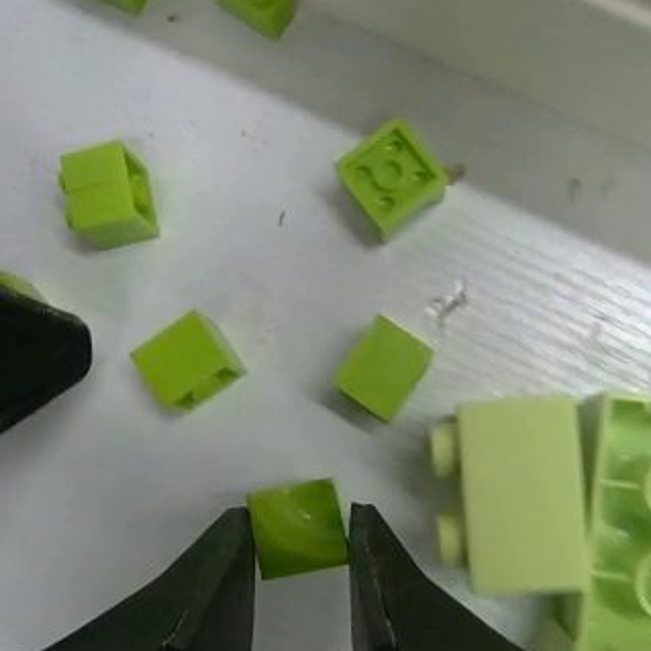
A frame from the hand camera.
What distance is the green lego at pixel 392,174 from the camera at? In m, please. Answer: 0.156
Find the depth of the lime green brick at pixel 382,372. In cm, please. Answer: 14.9
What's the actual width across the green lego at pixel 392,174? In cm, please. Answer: 1.6
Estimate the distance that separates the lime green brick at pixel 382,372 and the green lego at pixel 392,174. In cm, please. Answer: 3.9
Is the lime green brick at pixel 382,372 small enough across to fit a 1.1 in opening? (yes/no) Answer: Yes.
